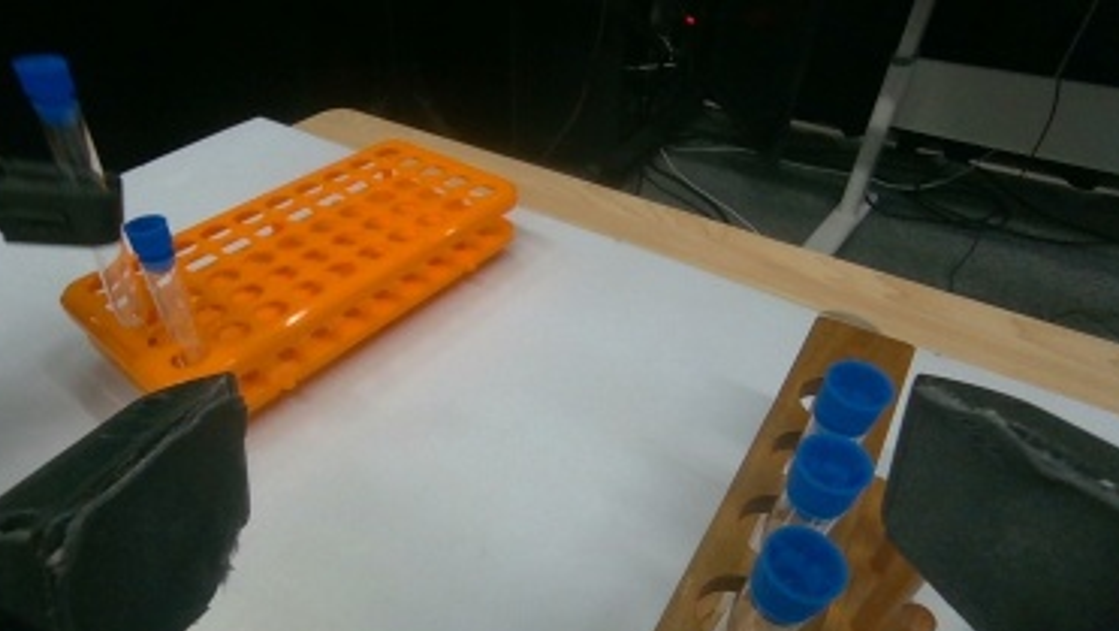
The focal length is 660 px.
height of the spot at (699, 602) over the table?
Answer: approximately 82 millimetres
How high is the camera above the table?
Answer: approximately 245 millimetres
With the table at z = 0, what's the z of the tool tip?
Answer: approximately 164 millimetres
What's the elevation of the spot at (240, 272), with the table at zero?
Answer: approximately 48 millimetres
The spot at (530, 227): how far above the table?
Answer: approximately 0 millimetres
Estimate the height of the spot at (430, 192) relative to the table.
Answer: approximately 46 millimetres
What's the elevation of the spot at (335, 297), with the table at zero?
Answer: approximately 46 millimetres
